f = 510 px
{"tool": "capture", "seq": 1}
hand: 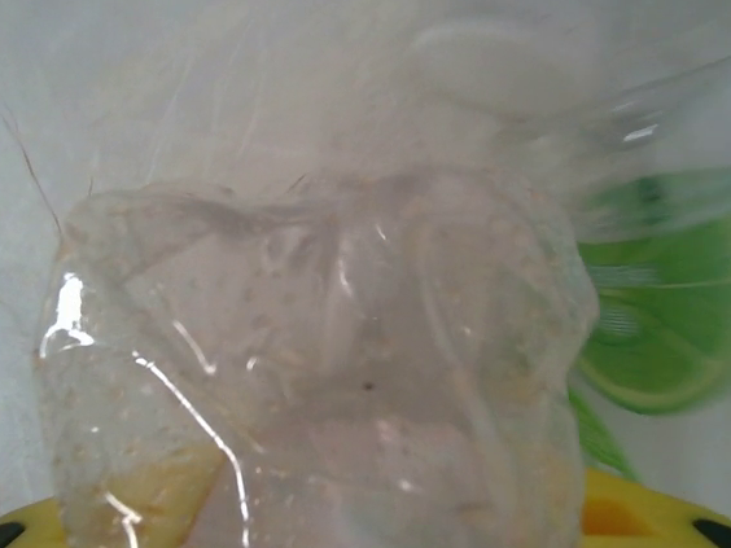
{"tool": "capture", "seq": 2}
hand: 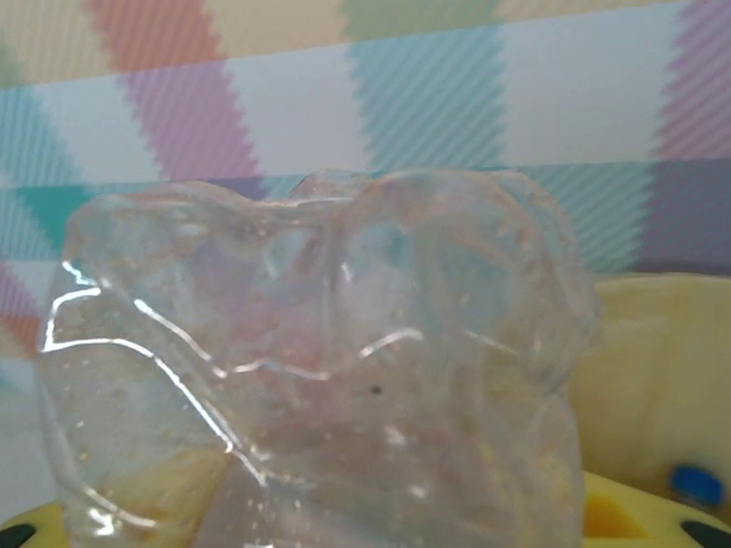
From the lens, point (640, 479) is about 15.3 inches away.
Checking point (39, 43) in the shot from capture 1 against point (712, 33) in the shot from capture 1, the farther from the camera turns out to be point (712, 33) in the shot from capture 1.
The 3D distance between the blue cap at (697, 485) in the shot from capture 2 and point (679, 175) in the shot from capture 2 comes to 8.2 inches.
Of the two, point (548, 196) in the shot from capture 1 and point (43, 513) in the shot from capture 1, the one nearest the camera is point (43, 513) in the shot from capture 1.
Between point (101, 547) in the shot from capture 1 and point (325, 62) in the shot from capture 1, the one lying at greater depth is point (325, 62) in the shot from capture 1.
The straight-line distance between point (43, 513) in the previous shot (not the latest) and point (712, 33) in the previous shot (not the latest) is 7.5 inches.
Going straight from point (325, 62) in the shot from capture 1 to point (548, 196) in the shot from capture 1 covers 2.7 inches.
